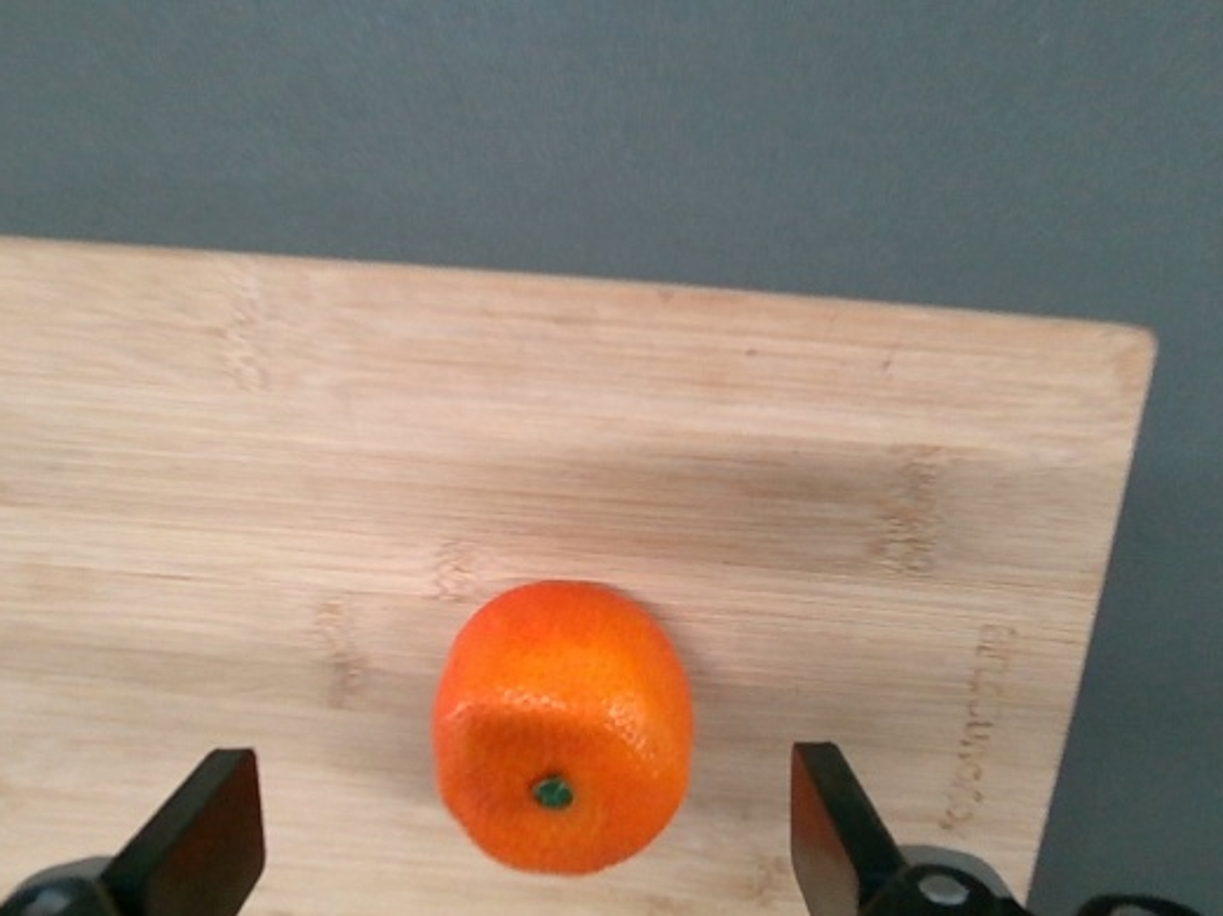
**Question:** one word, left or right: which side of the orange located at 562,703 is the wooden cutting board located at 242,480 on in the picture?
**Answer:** left

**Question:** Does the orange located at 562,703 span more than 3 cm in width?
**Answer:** yes

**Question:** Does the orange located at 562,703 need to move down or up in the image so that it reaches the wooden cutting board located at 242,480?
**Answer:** up

